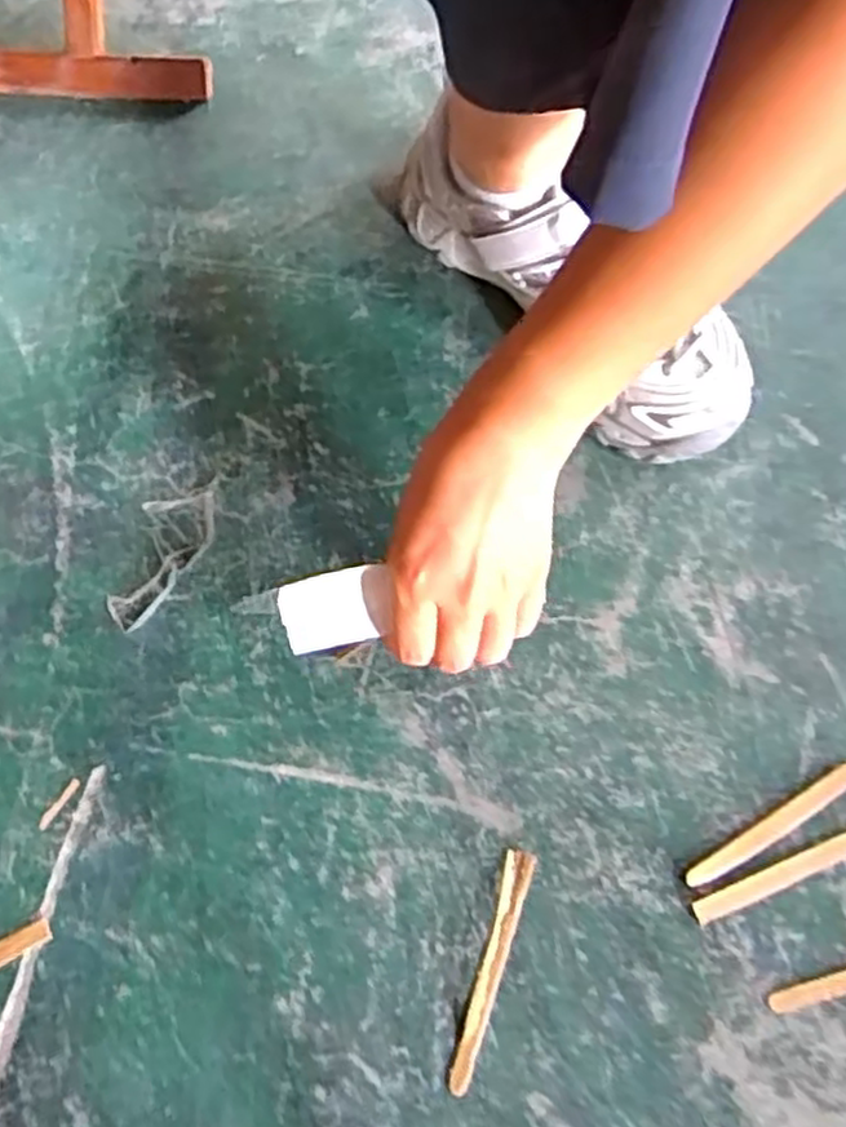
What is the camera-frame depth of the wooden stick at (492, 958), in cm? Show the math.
Edge pixels: (523, 850), (450, 1094)
Actual size across the line of sight ≈ 11.7 cm
Size in the image = √((523 - 450)² + (1094 - 850)²) = 255 px
Focal length ≈ 900 px
Distance = focal length × actual size / size in the image = 900 × 11.7 / 255 = 41.3 cm
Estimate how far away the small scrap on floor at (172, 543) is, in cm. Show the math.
Edge pixels: (216, 482), (122, 631)
Actual size across the line of sight ≈ 9.7 cm
Size in the image = √((216 - 122)² + (631 - 482)²) = 176 px
Distance = focal length × actual size / size in the image = 900 × 9.7 / 176 = 49.6 cm
